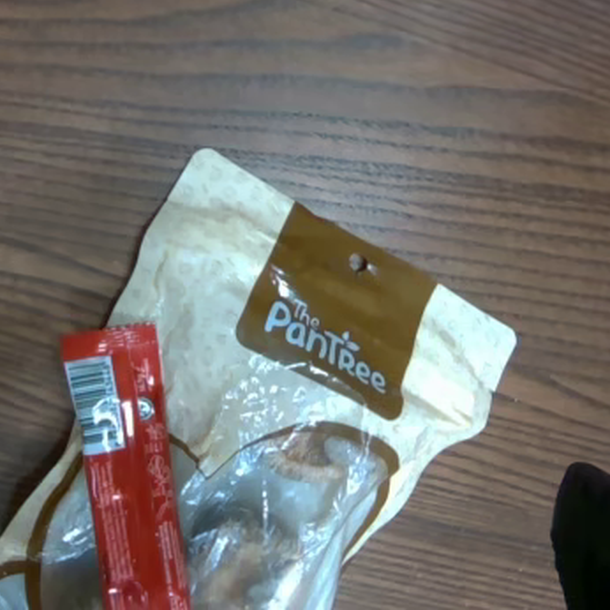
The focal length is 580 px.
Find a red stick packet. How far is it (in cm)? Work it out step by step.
Pixel: (111, 357)
Opposite edges: (86, 476), (170, 466)
Size in the image = √((170 - 86)² + (476 - 466)²) = 85 px
Actual size ≈ 2.8 cm
Depth = focal length · actual size / size in the image = 580 · 2.8 / 85 = 19.1 cm
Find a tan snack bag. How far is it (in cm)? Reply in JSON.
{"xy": [335, 360], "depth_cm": 20.7}
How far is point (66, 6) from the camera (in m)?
0.215
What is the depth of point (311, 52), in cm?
22.9
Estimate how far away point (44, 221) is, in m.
0.216
